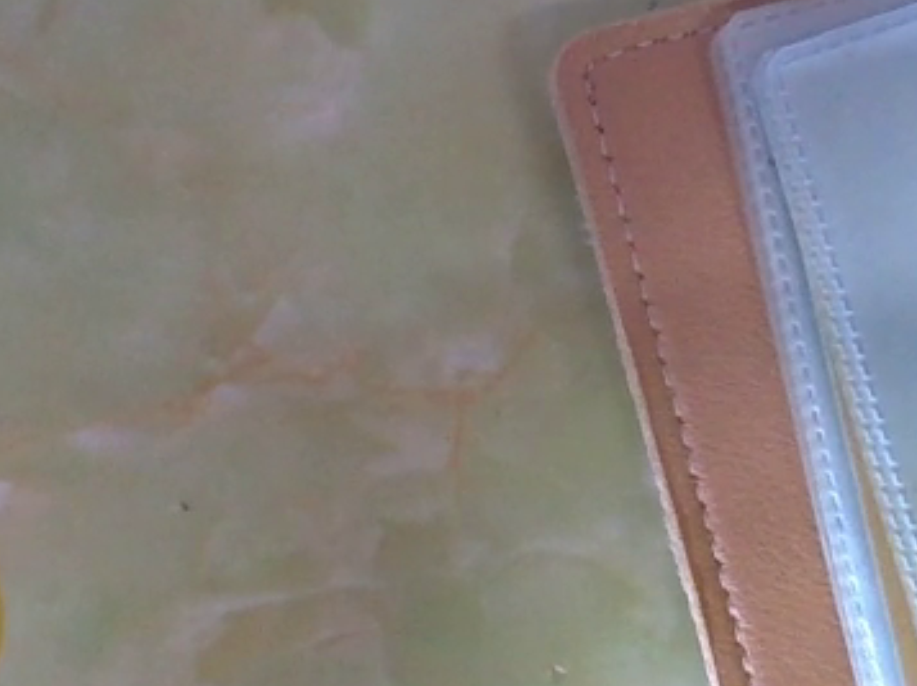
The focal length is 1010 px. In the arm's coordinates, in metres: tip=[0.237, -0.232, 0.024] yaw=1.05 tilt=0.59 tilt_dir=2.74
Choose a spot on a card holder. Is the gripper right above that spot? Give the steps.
Card holder: at (676, 286)
Where the gripper would land: (503, 494)
Offset right in the image ≈ 0.017 m
Offset up in the image ≈ 0.022 m
Image right, in the arm's axes = (cos(yaw), sin(yaw)) = (cos(1.05), sin(1.05)) = (0.498, 0.867)
Image up, in the arm's axes = (-sin(yaw), cos(yaw)) = (-0.867, 0.498)
Move = offset right * image right + offset up * image up = 0.017 * (0.498, 0.867) + 0.022 * (-0.867, 0.498) = (-0.011, 0.026) m
Target = tip + move = (0.237, -0.232) + (-0.011, 0.026) = (0.226, -0.206) m
Length of the move = sqrt((-0.011)^2 + 0.026^2) = 0.028 m
Lined up (within 0.02 m)? 0.028 >= 0.02, so no
